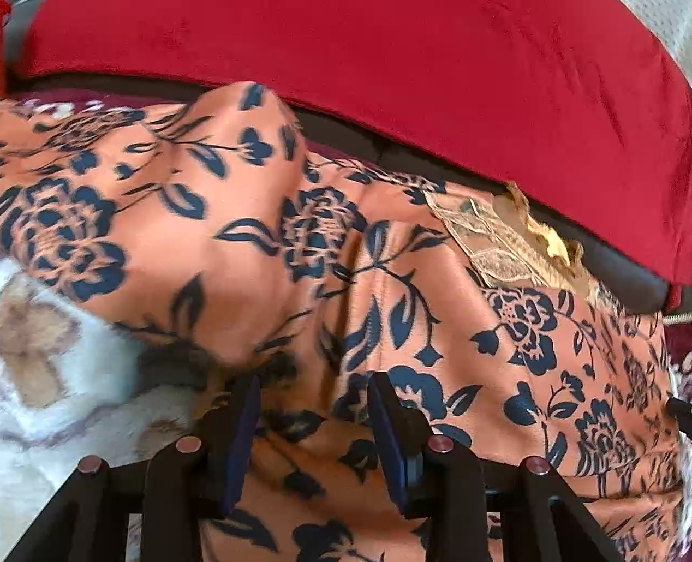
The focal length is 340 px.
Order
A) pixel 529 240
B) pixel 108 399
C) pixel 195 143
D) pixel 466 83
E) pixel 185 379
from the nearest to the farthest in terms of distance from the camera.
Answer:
pixel 108 399
pixel 185 379
pixel 195 143
pixel 529 240
pixel 466 83

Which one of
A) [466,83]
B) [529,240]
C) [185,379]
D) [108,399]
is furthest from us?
[466,83]

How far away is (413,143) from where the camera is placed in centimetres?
34.9

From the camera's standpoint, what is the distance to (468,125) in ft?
1.14

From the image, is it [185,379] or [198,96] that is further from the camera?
[198,96]

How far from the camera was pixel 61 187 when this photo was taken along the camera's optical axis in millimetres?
113

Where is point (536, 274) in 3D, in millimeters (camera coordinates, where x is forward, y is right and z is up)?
(247, 160, 7)

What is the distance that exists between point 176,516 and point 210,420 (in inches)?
1.39

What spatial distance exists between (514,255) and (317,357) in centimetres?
19.9

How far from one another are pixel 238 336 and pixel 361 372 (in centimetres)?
5.3

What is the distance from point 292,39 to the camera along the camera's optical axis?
0.30 metres

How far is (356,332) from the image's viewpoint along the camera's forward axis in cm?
14.6

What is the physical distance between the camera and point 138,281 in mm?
119

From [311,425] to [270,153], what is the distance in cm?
14.1

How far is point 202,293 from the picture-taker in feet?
0.43

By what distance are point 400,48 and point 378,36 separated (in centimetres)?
2.9

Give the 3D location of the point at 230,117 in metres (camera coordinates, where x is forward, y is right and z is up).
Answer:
(0.162, -0.062, 0.092)

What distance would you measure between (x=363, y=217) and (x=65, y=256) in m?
0.17

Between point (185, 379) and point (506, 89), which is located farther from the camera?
point (506, 89)

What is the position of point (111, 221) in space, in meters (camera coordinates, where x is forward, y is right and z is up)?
(0.124, -0.106, 0.029)

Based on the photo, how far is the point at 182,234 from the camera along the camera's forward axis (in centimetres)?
13.5

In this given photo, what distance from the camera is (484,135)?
352mm

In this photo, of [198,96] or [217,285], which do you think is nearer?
[217,285]
